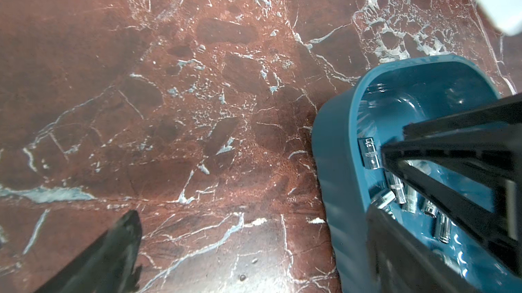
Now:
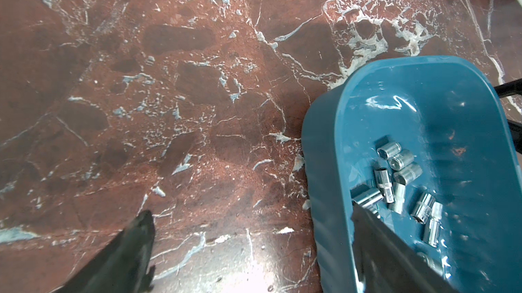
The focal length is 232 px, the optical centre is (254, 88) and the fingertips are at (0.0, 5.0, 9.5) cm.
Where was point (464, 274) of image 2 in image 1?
[480, 269]
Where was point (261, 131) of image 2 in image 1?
[296, 123]
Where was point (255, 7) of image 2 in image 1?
[293, 11]
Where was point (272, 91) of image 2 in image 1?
[306, 88]
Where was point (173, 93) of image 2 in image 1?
[220, 80]
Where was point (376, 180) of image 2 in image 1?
[387, 181]
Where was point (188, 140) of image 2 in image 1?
[231, 124]
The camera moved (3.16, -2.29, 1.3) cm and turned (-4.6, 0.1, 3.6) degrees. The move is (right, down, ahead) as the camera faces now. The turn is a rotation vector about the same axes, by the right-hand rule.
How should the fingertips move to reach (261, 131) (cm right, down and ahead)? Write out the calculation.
In image 1: (296, 123)
Lens distortion: small
Corrected for the turn = (296, 123) rotated by (4.6, -0.1, -3.6) degrees = (297, 101)
Shift in x = 297 - 261 = 36 px
Pixels from centre = 297 - 254 = 43 px
Depth = (focal length * move right - pixels from centre * move ahead) / shift = (232 * 3.16 - 43 * 1.3) / 36 = (733.12 - 55.9) / 36 = 677.22 / 36 = 18.8 cm
Right of the camera: about 0.5 cm
Down from the camera: about 3.3 cm
Offset = (right, down, depth) - fingertips = (0.5, 3.3, 18.8) - (0.0, 5.0, 9.5) = (0.5, -1.7, 9.3) cm
Between the fingers? no
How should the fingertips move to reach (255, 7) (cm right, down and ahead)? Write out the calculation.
In image 1: (293, 11)
Lens distortion: small
Corrected for the turn = (293, 11) rotated by (4.6, -0.1, -3.6) degrees = (288, -13)
Shift in x = 288 - 255 = 33 px
Pixels from centre = 288 - 254 = 34 px
Depth = (focal length * move right - pixels from centre * move ahead) / shift = (232 * 3.16 - 34 * 1.3) / 33 = (733.12 - 44.2) / 33 = 688.92 / 33 = 20.9 cm
Right of the camera: about 0.1 cm
Down from the camera: about -6.9 cm
Offset = (right, down, depth) - fingertips = (0.1, -6.9, 20.9) - (0.0, 5.0, 9.5) = (0.1, -11.9, 11.4) cm
Between the fingers? no
